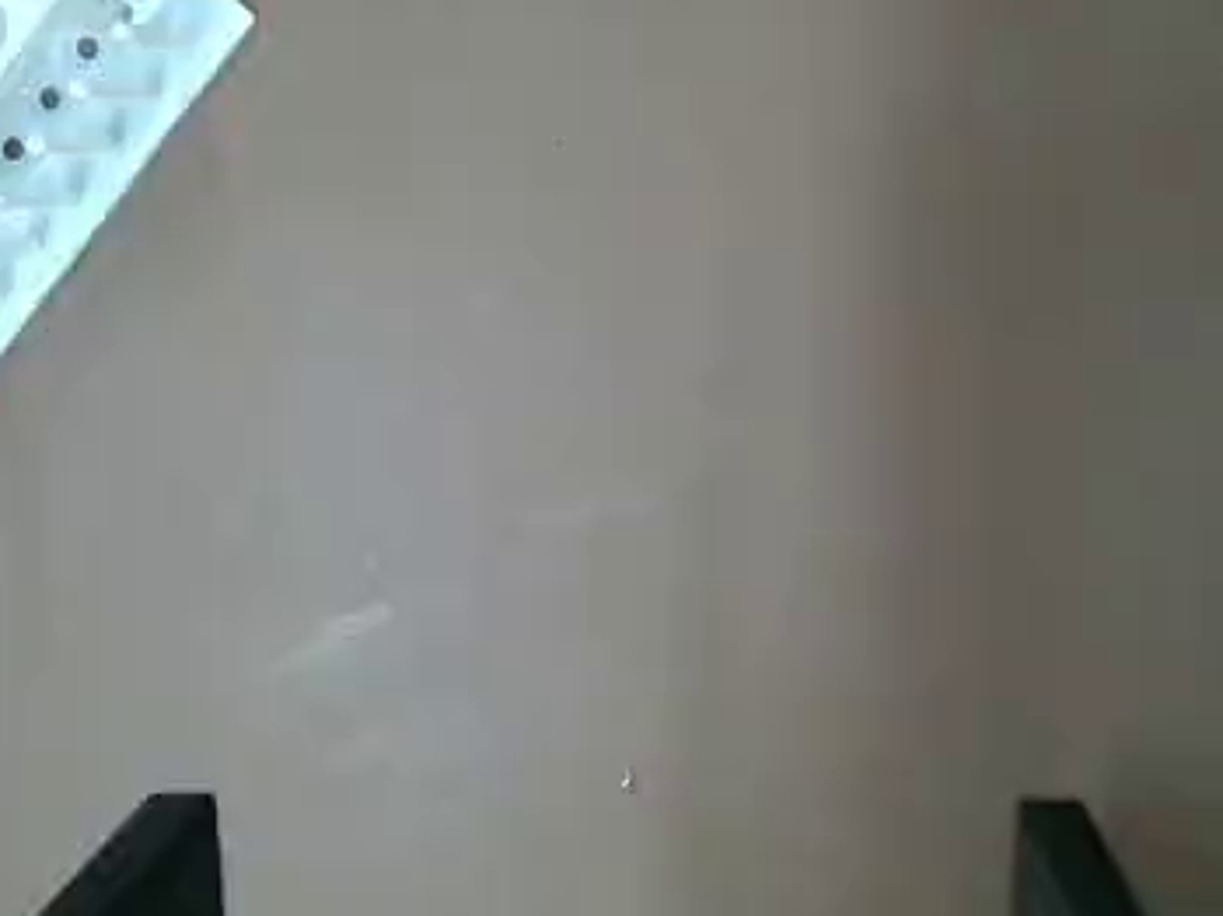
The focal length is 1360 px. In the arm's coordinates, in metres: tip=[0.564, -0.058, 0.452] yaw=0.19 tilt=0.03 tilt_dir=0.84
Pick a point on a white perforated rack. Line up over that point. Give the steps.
White perforated rack: pixel (5, 43)
Where the gripper would land: (675, 381)
Gap right in the picture ~ -0.241 m
Gap up in the picture ~ 0.137 m
Picture right, in the arm's axes = (cos(yaw), sin(yaw)) = (cos(0.19), sin(0.19)) = (0.982, 0.189)
Picture up, in the arm's axes = (-sin(yaw), cos(yaw)) = (-0.189, 0.982)
Move = gap right * picture right + gap up * picture up = -0.241 * (0.982, 0.189) + 0.137 * (-0.189, 0.982) = (-0.263, 0.089) m
Target = tip + move = (0.564, -0.058) + (-0.263, 0.089) = (0.301, 0.031) m
Distance to move = sqrt((-0.263)**2 + 0.089**2) = 0.278 m
Lined up before moving (within 0.02 m)? 0.278 >= 0.02, so no
